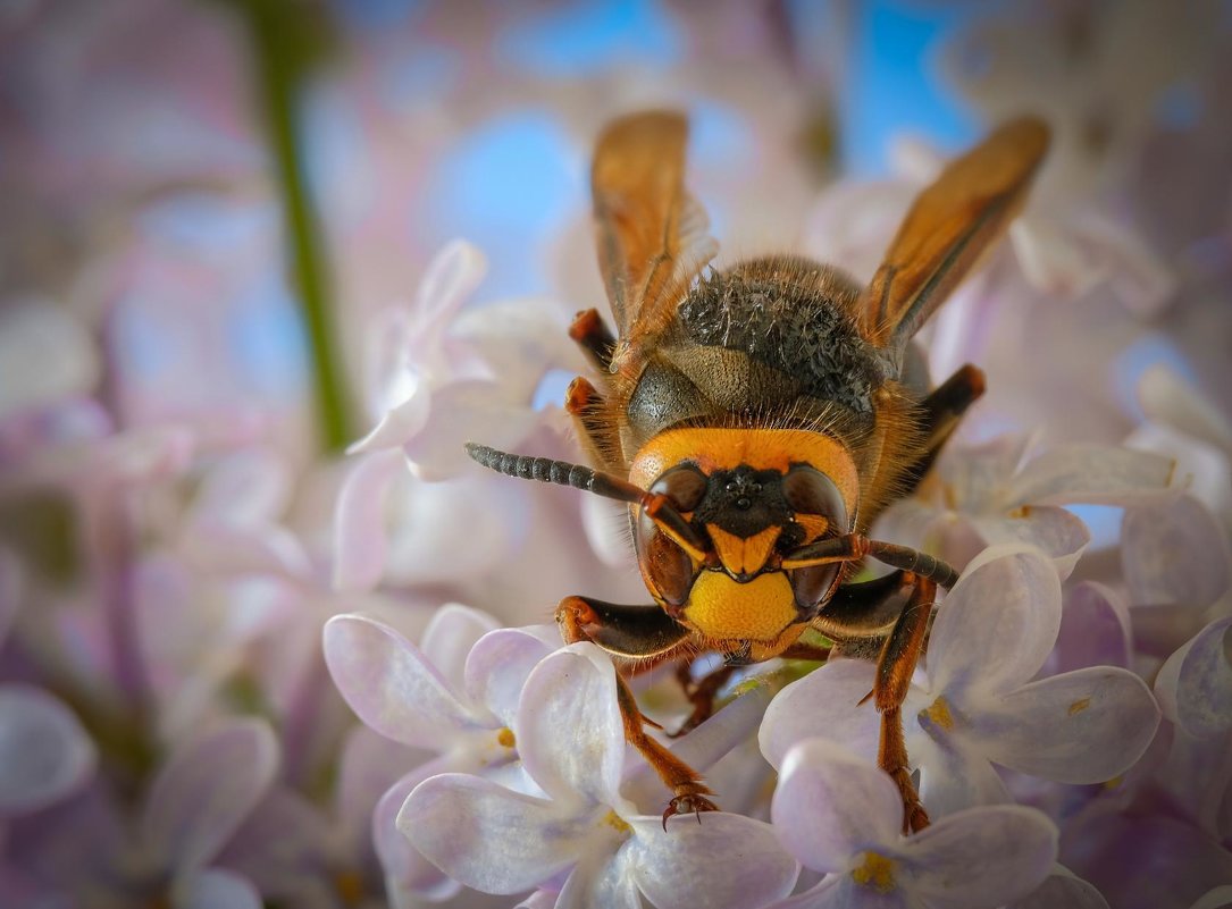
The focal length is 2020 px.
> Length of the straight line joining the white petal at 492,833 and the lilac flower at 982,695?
Somewhere around 0.015 metres.
